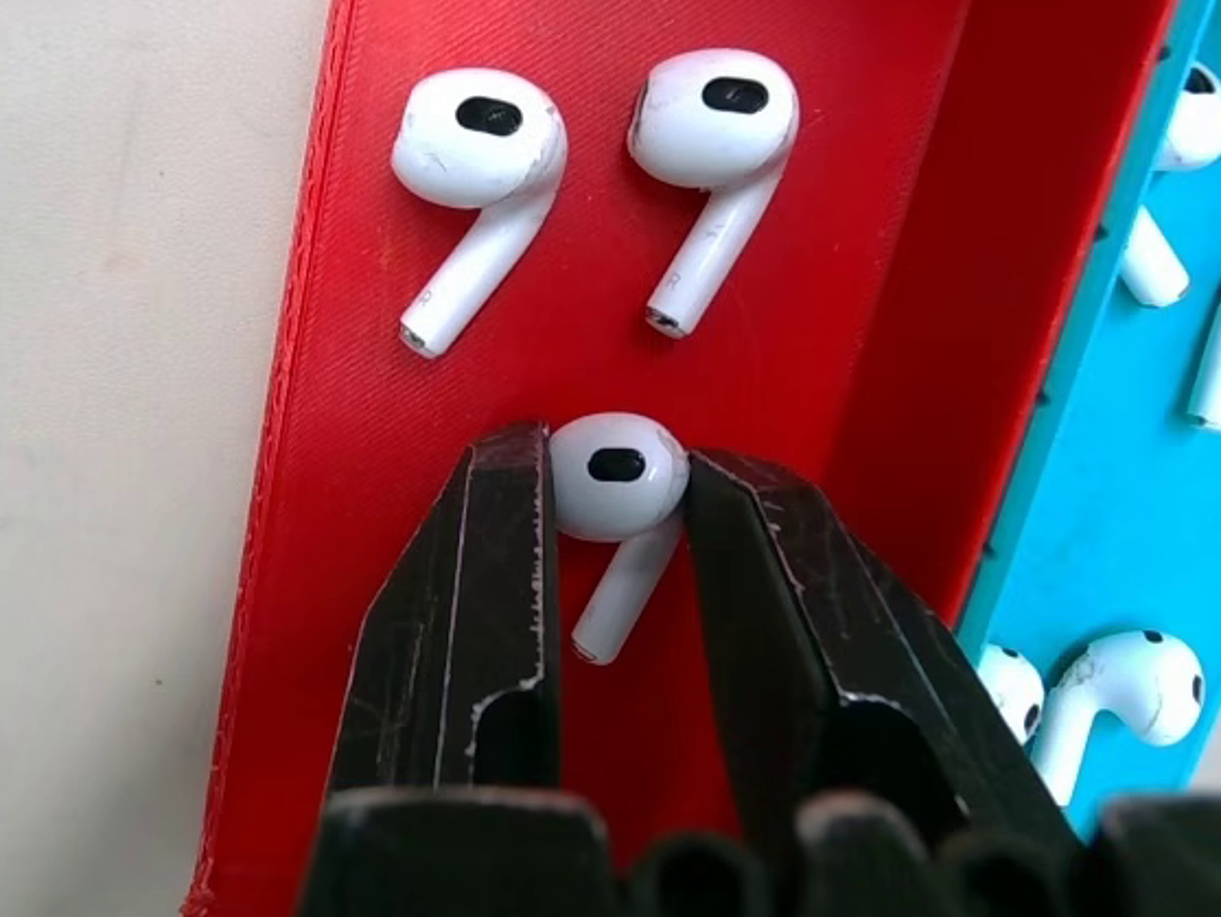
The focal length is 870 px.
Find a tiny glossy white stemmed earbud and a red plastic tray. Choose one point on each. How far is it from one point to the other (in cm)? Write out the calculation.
Tiny glossy white stemmed earbud: pixel (1009, 675), depth ~ 11.4 cm
Red plastic tray: pixel (966, 33), depth ~ 9.9 cm
Difference in the image plane ~ 8.0 cm
Depth difference = 11.4 - 9.9 = 1.5 cm
Total distance = sqrt(difference in the image plane**2 + depth difference**2) = sqrt(8.0**2 + 1.5**2) = 8.1 cm
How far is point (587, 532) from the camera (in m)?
0.094
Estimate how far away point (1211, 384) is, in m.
0.114
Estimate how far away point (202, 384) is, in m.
0.100
